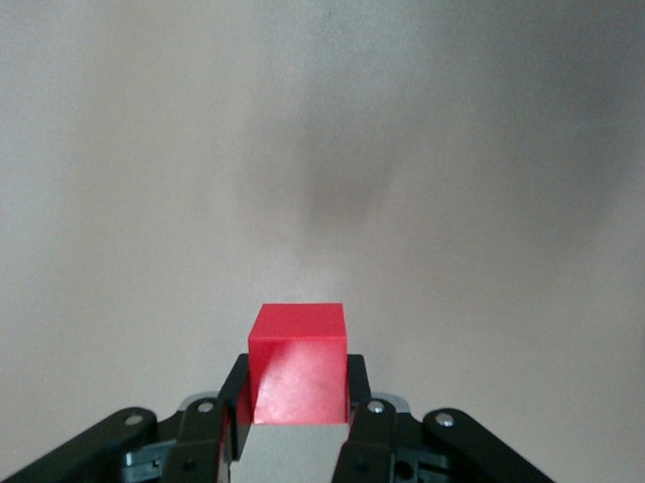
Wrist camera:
Do you see a red cube anywhere? Return a boolean.
true

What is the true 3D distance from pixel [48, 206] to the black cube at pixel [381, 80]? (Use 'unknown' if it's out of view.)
unknown

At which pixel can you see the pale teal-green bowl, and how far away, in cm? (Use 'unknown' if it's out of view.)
unknown

